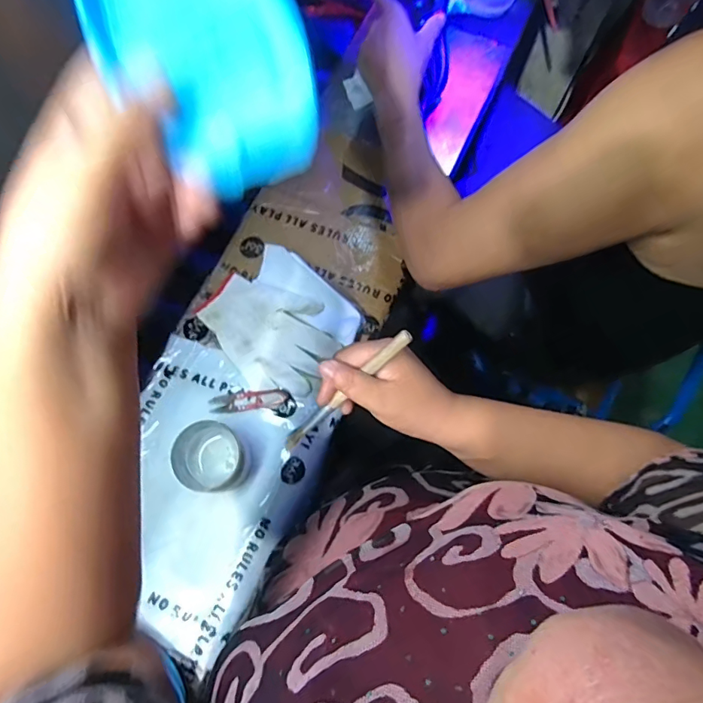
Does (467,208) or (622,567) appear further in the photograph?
(467,208)

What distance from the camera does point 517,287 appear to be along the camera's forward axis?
0.723 metres

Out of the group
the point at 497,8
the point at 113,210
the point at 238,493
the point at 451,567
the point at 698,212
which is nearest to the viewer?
the point at 113,210

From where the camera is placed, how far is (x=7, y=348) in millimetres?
208

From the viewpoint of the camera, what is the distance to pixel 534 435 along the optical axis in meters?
0.386

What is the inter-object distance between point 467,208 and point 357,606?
0.387 metres

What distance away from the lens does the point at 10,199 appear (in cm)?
21.5

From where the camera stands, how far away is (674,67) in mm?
345

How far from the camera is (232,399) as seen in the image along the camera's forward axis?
23.86 inches

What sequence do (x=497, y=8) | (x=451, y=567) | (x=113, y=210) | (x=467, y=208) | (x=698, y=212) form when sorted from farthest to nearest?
(x=497, y=8) → (x=467, y=208) → (x=698, y=212) → (x=451, y=567) → (x=113, y=210)

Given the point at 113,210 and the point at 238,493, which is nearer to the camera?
the point at 113,210

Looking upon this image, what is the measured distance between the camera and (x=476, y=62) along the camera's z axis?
78.1 centimetres

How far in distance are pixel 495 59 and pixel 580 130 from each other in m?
0.492

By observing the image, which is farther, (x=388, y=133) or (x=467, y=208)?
(x=388, y=133)

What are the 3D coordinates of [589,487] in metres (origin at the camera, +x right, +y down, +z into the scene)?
(0.191, 0.110, 0.369)

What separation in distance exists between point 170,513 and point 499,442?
0.414 metres

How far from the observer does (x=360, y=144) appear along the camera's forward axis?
739mm

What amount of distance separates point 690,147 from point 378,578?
382 millimetres

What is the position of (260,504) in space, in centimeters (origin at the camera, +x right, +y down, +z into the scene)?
(-11.4, 19.1, 56.6)

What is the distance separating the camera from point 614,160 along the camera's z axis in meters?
0.396

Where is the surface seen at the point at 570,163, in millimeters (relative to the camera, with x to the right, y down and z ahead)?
(186, -158, 413)

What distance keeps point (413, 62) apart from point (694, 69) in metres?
0.348

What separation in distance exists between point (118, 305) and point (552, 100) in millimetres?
1235
